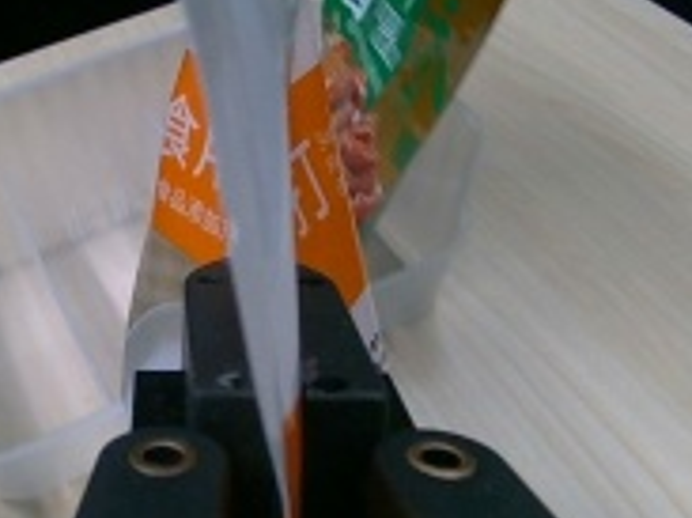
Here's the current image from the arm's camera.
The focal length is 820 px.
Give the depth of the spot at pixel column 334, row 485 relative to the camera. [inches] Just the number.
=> 3.1
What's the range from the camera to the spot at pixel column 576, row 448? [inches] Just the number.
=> 13.6
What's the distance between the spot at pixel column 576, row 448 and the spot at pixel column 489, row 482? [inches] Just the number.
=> 11.5
